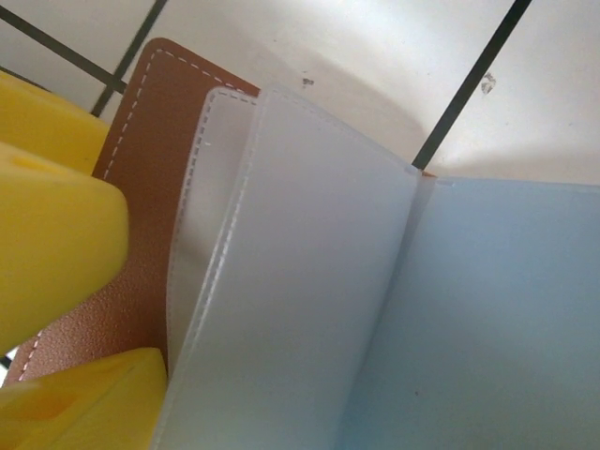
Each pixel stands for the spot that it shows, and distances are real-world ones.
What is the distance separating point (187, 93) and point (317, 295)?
0.055 meters

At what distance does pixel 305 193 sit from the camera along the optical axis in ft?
0.254

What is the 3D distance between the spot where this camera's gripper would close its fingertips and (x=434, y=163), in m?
0.066

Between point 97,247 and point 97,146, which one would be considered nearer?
point 97,247

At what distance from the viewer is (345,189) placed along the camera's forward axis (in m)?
0.083

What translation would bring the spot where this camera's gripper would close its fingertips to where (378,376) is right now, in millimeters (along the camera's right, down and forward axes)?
(18, 3, 2)

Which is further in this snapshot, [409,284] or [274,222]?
[409,284]

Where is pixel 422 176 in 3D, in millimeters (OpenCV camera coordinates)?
(35, -15, 104)

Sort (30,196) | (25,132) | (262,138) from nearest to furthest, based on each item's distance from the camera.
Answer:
(30,196)
(262,138)
(25,132)

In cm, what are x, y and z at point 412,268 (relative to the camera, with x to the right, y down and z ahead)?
(3.0, 1.0, 9.7)

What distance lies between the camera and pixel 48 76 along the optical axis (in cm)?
12.7

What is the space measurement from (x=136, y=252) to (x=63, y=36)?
0.094 metres

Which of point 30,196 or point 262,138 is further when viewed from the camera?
point 262,138

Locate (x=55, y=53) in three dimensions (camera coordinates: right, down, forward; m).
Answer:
(-0.085, -0.061, 0.127)

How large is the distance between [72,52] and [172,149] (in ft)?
0.253

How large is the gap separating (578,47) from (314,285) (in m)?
0.098

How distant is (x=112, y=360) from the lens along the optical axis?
82 millimetres

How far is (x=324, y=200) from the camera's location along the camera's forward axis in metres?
0.080

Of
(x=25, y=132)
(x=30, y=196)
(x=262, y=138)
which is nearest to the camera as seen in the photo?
(x=30, y=196)

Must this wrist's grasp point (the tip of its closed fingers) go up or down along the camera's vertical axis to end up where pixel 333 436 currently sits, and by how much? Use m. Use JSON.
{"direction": "down", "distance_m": 0.020}

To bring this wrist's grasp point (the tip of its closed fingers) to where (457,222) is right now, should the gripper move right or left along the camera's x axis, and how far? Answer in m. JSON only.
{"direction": "right", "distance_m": 0.038}

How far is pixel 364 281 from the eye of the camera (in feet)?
0.302

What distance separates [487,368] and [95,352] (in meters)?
0.090

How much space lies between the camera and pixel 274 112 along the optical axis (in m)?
0.072

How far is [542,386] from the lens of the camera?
0.069m

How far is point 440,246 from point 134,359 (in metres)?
0.078

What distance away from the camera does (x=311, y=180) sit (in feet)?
0.255
